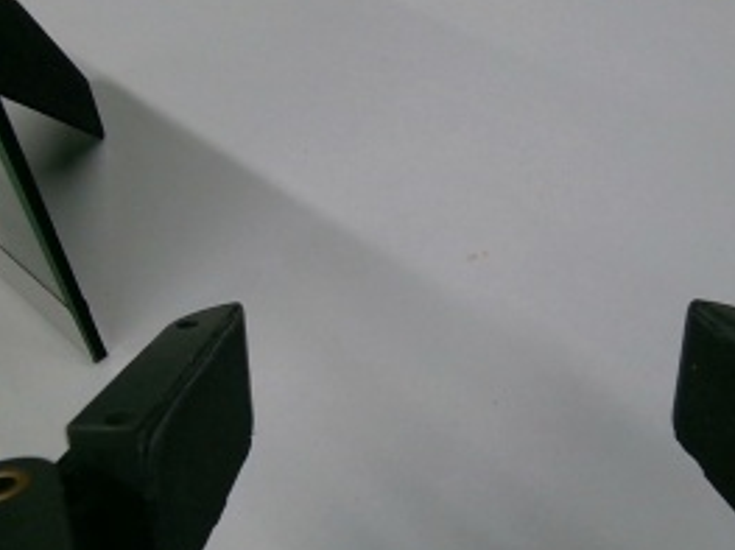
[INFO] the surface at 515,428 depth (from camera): 19.3 cm
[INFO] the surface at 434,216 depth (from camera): 24.5 cm
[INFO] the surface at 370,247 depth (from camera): 23.9 cm
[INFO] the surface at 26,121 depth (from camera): 29.5 cm
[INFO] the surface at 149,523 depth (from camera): 6.6 cm
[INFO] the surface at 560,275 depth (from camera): 22.5 cm
